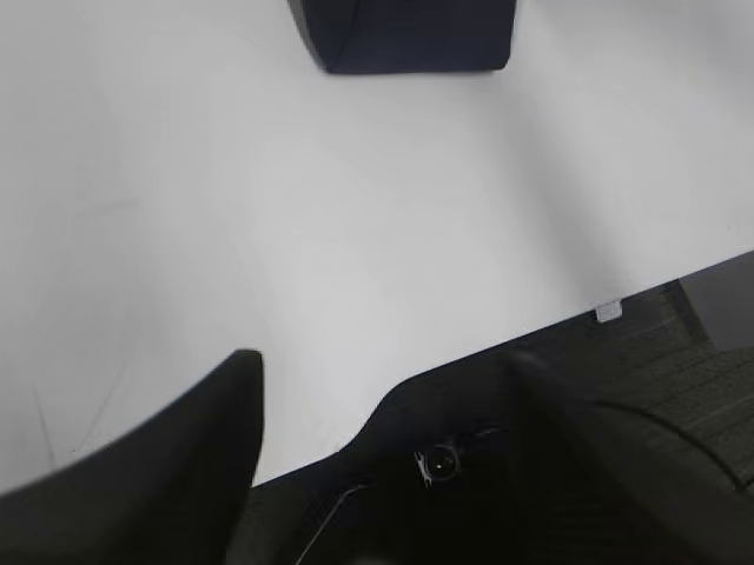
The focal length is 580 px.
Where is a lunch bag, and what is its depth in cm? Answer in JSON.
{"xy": [412, 35], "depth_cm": 35.7}
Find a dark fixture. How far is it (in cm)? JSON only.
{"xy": [442, 463], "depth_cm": 90.1}
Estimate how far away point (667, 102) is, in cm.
44.2
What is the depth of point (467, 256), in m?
0.372
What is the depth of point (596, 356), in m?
1.201
